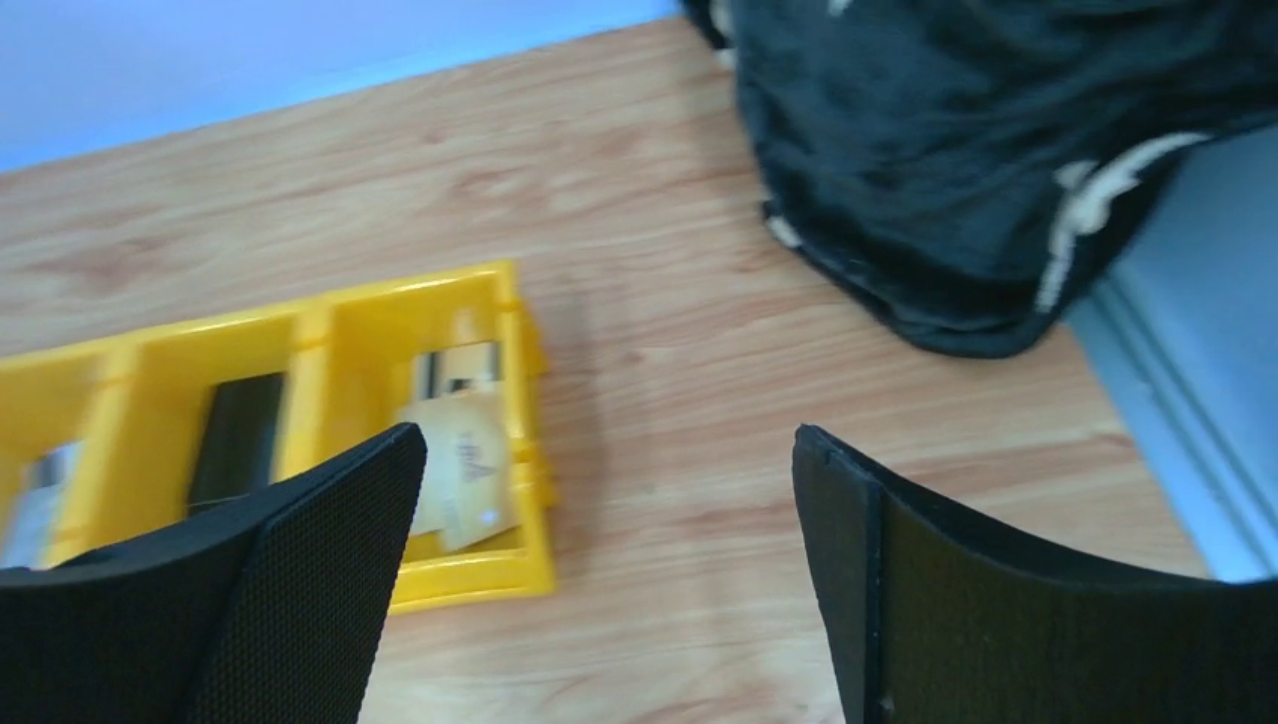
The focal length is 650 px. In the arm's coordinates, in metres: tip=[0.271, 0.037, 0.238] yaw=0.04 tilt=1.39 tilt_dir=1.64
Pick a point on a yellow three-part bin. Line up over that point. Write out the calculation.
Yellow three-part bin: pixel (113, 392)
Where the gripper would land: (678, 608)
Offset right in the image: about -0.313 m
Offset up in the image: about 0.108 m
Image right, in the arm's axes = (cos(yaw), sin(yaw)) = (cos(0.04), sin(0.04)) = (0.999, 0.040)
Image up, in the arm's axes = (-sin(yaw), cos(yaw)) = (-0.040, 0.999)
Move = offset right * image right + offset up * image up = -0.313 * (0.999, 0.040) + 0.108 * (-0.040, 0.999) = (-0.317, 0.095) m
Goal = tip + move = (0.271, 0.037) + (-0.317, 0.095) = (-0.046, 0.132) m
Distance to move = sqrt((-0.317)^2 + 0.095^2) = 0.331 m
Lined up before the move (within 0.02 m)? 0.331 >= 0.02, so no
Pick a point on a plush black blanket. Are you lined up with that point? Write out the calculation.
Plush black blanket: pixel (974, 128)
Where the gripper would land: (678, 608)
Offset right in the image: about 0.144 m
Offset up in the image: about 0.166 m
Image right, in the arm's axes = (cos(yaw), sin(yaw)) = (cos(0.04), sin(0.04)) = (0.999, 0.040)
Image up, in the arm's axes = (-sin(yaw), cos(yaw)) = (-0.040, 0.999)
Move = offset right * image right + offset up * image up = 0.144 * (0.999, 0.040) + 0.166 * (-0.040, 0.999) = (0.137, 0.172) m
Goal = tip + move = (0.271, 0.037) + (0.137, 0.172) = (0.408, 0.209) m
Distance to move = sqrt(0.137^2 + 0.172^2) = 0.220 m
Lined up (within 0.02 m)? 0.220 >= 0.02, so no
